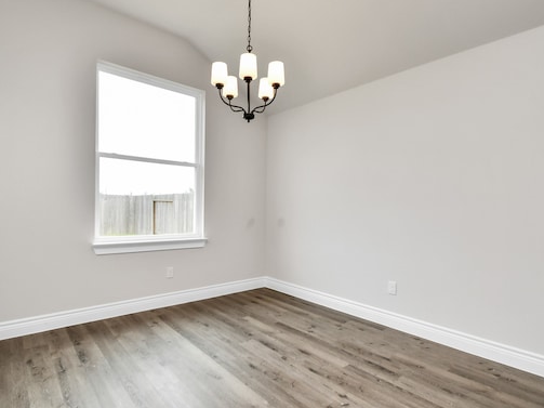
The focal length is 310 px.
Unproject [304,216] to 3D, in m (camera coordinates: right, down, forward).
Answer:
(0.40, 0.17, 3.97)

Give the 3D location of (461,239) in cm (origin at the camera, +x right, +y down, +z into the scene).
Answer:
(157, 30, 268)

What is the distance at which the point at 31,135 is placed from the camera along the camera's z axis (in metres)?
2.66

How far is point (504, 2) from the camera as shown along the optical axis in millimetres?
2257

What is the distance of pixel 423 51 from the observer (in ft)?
9.17

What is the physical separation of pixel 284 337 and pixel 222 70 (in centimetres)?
228

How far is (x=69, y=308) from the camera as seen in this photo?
2846 mm

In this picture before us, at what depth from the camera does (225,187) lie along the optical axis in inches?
160

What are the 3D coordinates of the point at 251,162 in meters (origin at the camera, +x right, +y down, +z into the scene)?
(-0.29, -0.56, 4.32)

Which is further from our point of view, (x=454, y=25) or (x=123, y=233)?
(x=123, y=233)

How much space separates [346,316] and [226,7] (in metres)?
3.35

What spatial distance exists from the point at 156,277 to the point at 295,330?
162 cm

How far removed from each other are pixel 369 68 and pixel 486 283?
2184 millimetres

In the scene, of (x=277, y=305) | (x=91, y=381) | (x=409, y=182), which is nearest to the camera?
(x=91, y=381)

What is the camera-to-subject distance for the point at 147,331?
2.79m

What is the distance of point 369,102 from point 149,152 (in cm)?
242

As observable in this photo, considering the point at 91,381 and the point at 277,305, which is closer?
the point at 91,381

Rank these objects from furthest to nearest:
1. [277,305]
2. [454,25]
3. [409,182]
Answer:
[277,305] → [409,182] → [454,25]

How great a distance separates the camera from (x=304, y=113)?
13.1 ft

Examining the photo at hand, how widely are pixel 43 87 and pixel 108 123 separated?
60cm

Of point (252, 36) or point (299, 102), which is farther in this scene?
point (299, 102)

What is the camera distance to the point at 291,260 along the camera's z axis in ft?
13.6

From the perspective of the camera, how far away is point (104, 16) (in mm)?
3090
